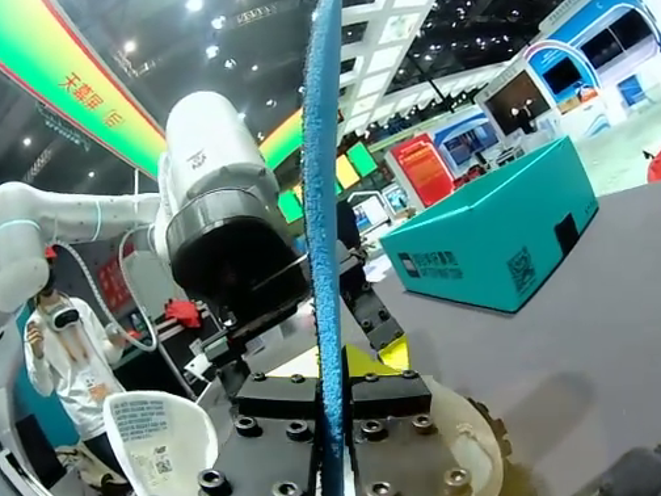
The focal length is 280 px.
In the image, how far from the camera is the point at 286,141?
726.4 centimetres

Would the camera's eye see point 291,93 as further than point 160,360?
Yes

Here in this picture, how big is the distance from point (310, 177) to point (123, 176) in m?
7.927

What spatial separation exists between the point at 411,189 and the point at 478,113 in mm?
3093

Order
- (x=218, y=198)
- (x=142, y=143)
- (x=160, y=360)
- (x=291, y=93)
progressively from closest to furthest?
(x=218, y=198) < (x=160, y=360) < (x=142, y=143) < (x=291, y=93)

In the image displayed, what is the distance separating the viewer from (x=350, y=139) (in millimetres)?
8152

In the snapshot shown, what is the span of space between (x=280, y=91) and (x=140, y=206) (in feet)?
23.694

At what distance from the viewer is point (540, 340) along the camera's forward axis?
0.199m

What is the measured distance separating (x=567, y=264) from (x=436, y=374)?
231 mm

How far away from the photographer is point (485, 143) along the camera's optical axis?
251.31 inches

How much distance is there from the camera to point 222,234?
0.138 meters

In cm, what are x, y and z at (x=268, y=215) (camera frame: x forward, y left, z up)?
(16.0, 3.7, 1.9)

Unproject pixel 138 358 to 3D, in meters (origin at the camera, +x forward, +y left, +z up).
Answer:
(1.572, 1.416, -0.815)

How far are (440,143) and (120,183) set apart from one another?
29.517 feet

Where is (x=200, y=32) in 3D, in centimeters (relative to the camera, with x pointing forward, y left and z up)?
(379.1, 258.8, 423.8)

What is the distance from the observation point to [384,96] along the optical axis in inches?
315.39

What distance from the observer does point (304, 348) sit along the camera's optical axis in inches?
25.77

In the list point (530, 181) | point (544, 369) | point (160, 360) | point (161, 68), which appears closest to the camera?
point (544, 369)

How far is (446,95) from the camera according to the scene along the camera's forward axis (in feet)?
25.764

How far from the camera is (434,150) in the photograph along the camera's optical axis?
7314 mm

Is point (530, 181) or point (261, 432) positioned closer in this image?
point (261, 432)

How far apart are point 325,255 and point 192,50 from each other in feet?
20.731

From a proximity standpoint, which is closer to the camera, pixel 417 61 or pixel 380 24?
pixel 380 24
